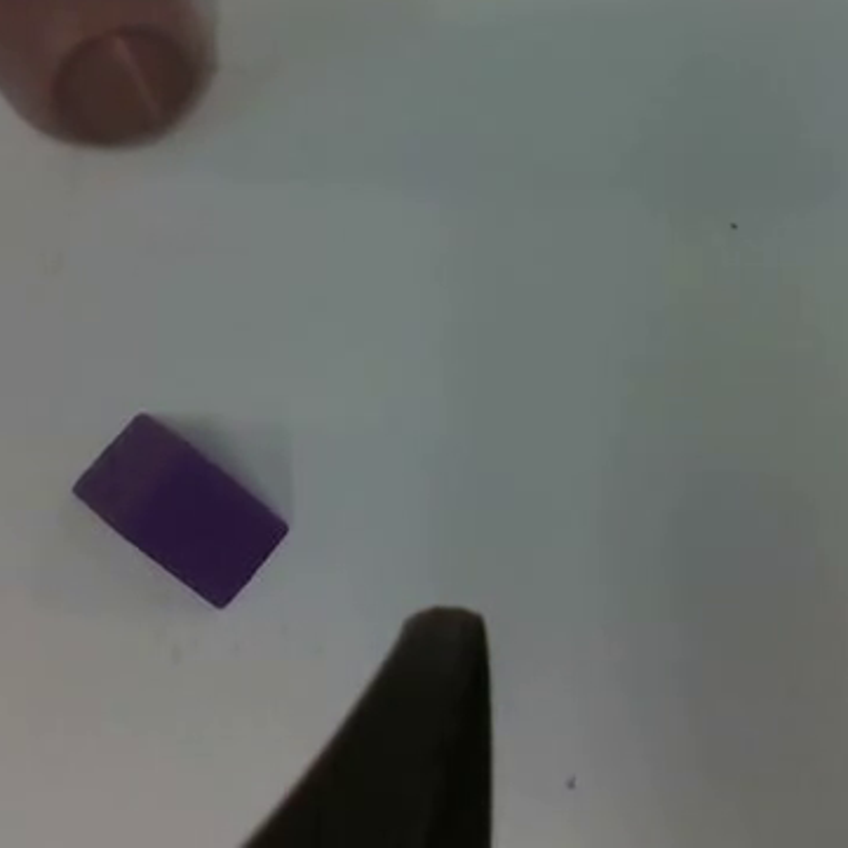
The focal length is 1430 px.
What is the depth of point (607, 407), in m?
0.415
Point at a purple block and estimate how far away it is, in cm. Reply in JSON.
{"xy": [153, 485], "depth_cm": 37.7}
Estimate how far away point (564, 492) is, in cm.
40.6
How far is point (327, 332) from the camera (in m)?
0.429
